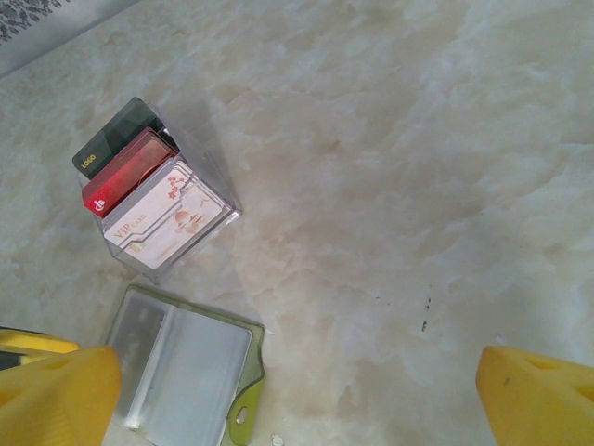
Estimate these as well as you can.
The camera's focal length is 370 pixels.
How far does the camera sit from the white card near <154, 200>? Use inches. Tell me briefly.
Depth: 11.6 inches.
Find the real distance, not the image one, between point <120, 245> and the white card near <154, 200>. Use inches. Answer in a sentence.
It's about 2.0 inches.
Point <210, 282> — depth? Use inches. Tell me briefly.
Approximately 12.0 inches.
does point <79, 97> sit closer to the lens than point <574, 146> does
No.
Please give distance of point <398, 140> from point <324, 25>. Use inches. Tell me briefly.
approx 6.3 inches
